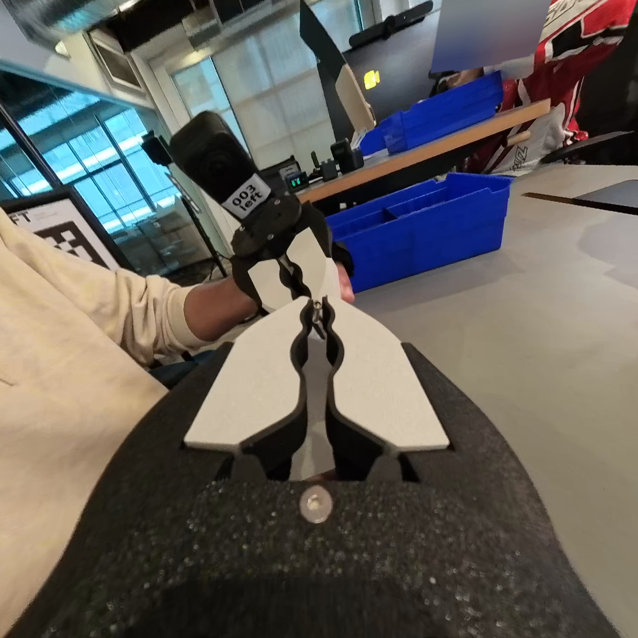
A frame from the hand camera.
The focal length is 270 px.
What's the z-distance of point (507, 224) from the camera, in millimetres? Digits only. 493
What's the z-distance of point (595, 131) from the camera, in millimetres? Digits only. 1083
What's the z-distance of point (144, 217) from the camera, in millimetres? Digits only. 4297
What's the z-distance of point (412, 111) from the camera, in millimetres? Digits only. 760
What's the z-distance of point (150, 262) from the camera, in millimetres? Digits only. 4225
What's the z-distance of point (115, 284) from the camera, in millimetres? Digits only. 417
